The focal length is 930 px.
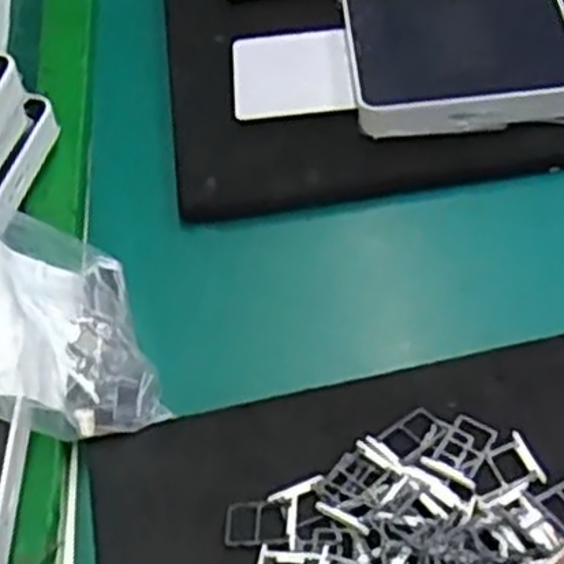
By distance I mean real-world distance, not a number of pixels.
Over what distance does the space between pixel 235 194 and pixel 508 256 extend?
4.58 inches

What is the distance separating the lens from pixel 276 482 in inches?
12.00

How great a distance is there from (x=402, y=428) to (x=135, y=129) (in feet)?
0.639

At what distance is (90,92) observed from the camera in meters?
0.433

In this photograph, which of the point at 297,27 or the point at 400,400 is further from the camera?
the point at 297,27

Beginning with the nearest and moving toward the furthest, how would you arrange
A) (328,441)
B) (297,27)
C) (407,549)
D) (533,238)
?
(407,549)
(328,441)
(533,238)
(297,27)

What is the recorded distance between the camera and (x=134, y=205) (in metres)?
0.400

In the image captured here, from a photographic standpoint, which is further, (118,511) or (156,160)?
(156,160)

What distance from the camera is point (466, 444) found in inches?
12.09

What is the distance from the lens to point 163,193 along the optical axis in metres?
0.402

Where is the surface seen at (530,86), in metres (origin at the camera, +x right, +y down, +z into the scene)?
(0.103, -0.081, 0.380)

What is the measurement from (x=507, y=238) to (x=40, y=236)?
0.187 metres

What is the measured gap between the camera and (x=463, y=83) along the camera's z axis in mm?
382

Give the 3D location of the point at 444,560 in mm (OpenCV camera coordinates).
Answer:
(48, 83, 276)

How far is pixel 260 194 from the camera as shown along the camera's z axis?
0.384m

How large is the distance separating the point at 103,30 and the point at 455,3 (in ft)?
0.561

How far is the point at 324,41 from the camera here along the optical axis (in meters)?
0.432

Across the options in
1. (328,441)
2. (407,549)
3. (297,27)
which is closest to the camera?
(407,549)

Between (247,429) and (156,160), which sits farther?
(156,160)

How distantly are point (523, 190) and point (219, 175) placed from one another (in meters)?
0.128

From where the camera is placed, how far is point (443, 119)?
1.276 ft

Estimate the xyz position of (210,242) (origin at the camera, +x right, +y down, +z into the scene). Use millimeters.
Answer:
(-30, -17, 393)

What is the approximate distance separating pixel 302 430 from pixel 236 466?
2.5 cm
